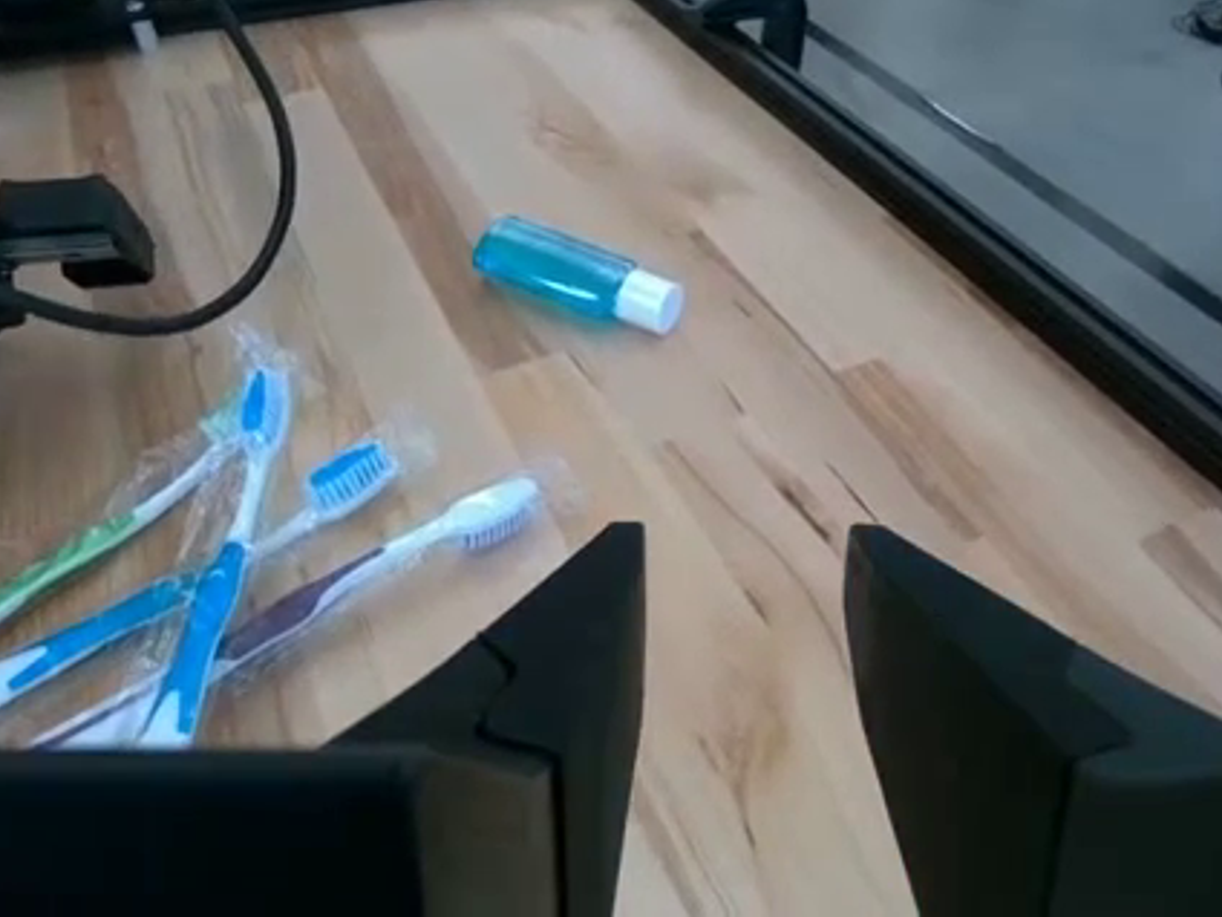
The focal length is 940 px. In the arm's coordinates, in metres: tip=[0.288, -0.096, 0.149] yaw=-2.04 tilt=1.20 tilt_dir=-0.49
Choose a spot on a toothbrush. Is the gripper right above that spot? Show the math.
Toothbrush: pixel (479, 523)
Where the gripper would land: below the picture
Gap right in the picture: about -0.062 m
Gap up in the picture: about 0.128 m
Picture right, in the arm's axes = (cos(yaw), sin(yaw)) = (cos(-2.04), sin(-2.04)) = (-0.452, -0.892)
Picture up, in the arm's axes = (-sin(yaw), cos(yaw)) = (0.892, -0.452)
Move = gap right * picture right + gap up * picture up = -0.062 * (-0.452, -0.892) + 0.128 * (0.892, -0.452) = (0.142, -0.003) m
Goal = tip + move = (0.288, -0.096) + (0.142, -0.003) = (0.430, -0.099) m
Distance to move = sqrt(0.142^2 + (-0.003)^2) = 0.142 m
Lined up (within 0.02 m)? 0.142 >= 0.02, so no
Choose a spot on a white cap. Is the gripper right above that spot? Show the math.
White cap: pixel (647, 307)
Where the gripper would land: below the picture
Gap right in the picture: about -0.009 m
Gap up in the picture: about 0.241 m
Picture right, in the arm's axes = (cos(yaw), sin(yaw)) = (cos(-2.04), sin(-2.04)) = (-0.452, -0.892)
Picture up, in the arm's axes = (-sin(yaw), cos(yaw)) = (0.892, -0.452)
Move = gap right * picture right + gap up * picture up = -0.009 * (-0.452, -0.892) + 0.241 * (0.892, -0.452) = (0.219, -0.101) m
Goal = tip + move = (0.288, -0.096) + (0.219, -0.101) = (0.507, -0.197) m
Distance to move = sqrt(0.219^2 + (-0.101)^2) = 0.241 m
Lined up (within 0.02 m)? 0.241 >= 0.02, so no
